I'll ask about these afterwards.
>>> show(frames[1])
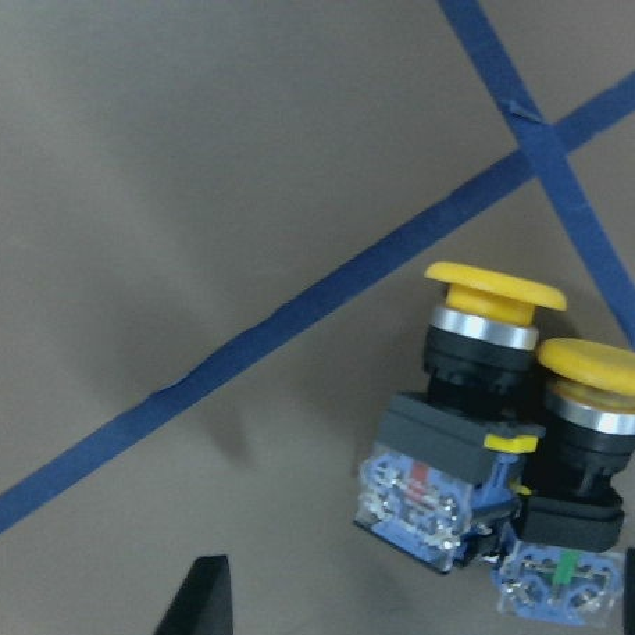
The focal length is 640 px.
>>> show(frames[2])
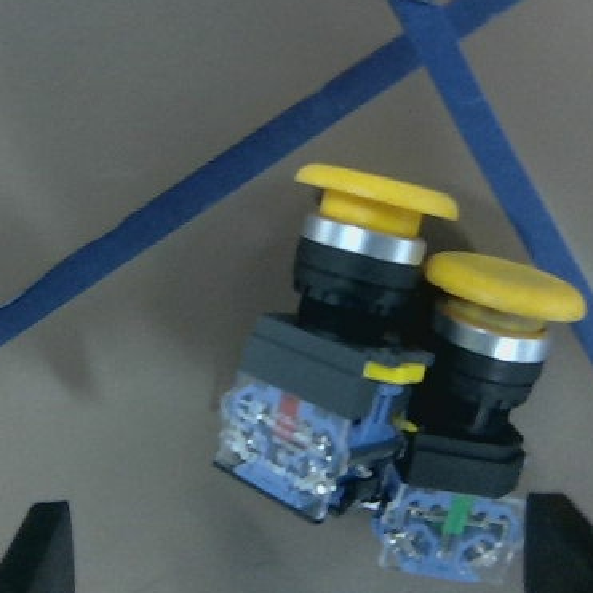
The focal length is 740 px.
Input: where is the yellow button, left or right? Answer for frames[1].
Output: Right.
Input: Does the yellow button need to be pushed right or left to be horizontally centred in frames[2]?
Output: Left.
